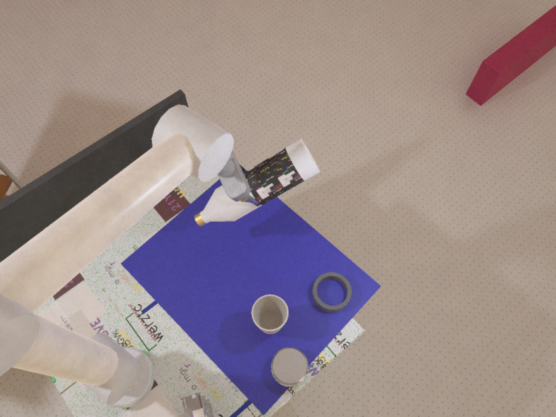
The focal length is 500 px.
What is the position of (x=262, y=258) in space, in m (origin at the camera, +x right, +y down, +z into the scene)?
(-0.039, 0.129, 1.287)

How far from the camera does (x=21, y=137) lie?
2247 millimetres

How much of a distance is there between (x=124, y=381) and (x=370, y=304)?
1.126m

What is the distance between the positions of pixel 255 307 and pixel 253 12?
190.6cm

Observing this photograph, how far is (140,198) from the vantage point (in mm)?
755

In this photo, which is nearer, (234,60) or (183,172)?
(183,172)

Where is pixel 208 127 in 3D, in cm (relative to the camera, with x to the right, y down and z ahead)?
(-12.1, -14.1, 86.2)

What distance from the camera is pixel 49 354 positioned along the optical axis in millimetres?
715

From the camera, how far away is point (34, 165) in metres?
2.182

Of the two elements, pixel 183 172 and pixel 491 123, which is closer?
pixel 183 172

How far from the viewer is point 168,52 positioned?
247.0cm

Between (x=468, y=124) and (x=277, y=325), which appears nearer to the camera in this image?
(x=277, y=325)

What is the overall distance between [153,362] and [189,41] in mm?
1800

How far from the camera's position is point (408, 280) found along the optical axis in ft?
6.394

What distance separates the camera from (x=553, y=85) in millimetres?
2375

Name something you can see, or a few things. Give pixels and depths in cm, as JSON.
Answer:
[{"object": "can", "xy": [289, 367], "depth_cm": 113.4}, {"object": "cup", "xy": [269, 314], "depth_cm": 121.9}]

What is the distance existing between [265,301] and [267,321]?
7.1 cm

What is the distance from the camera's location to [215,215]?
115.8 centimetres
